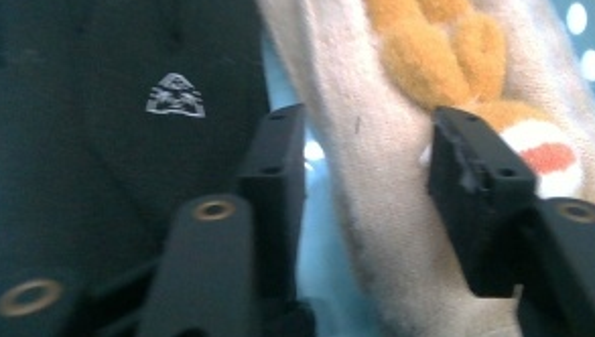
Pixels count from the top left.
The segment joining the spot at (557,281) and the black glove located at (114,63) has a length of 124mm.
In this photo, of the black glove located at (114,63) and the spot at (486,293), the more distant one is the black glove located at (114,63).
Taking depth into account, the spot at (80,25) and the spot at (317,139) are 77mm apart.
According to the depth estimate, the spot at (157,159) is 130mm from the camera.
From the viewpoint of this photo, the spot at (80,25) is 134mm away.
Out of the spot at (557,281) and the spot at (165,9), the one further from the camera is the spot at (165,9).
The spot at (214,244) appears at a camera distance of 68mm.
